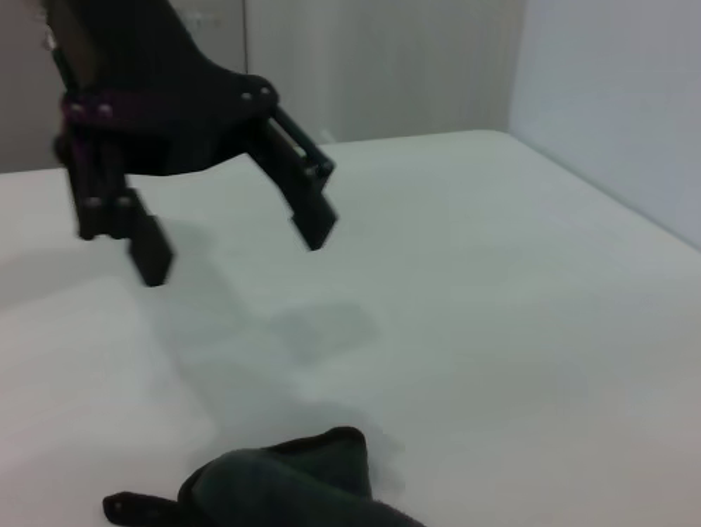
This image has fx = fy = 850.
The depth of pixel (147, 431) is 0.434 m.
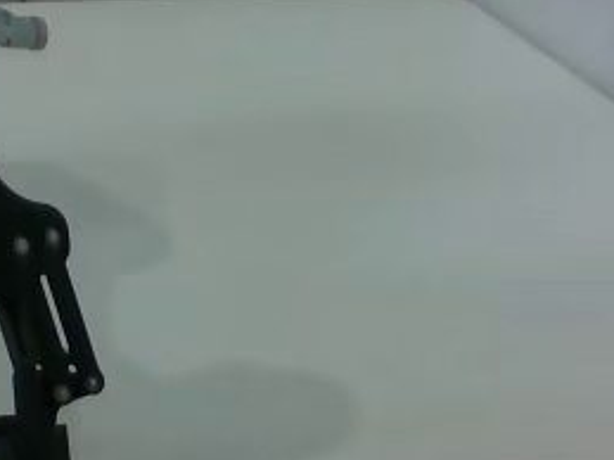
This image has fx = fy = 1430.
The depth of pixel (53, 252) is 0.354 m.
